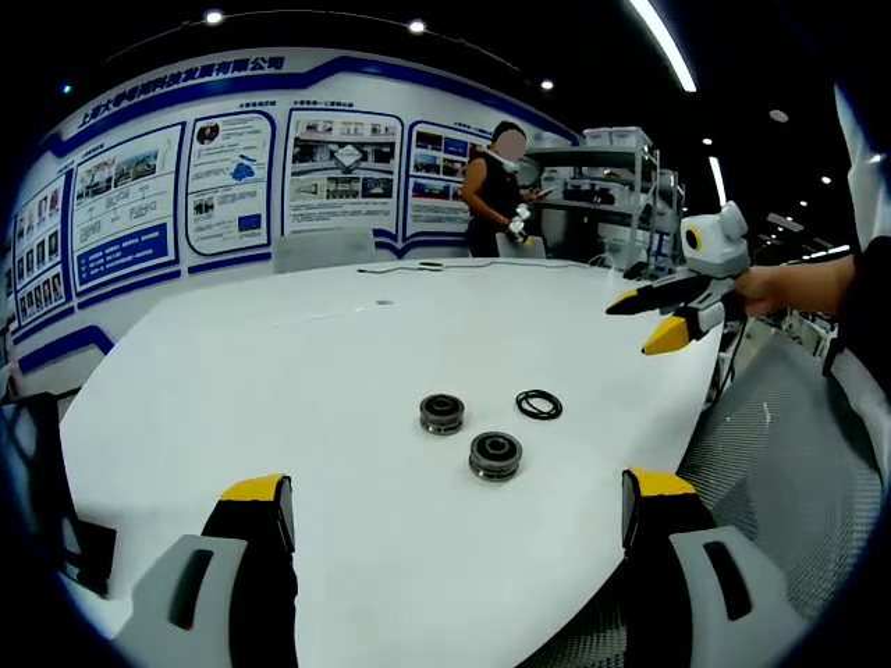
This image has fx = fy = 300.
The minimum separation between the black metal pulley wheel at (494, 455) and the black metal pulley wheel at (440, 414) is 0.032 metres.
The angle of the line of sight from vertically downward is 68 deg.
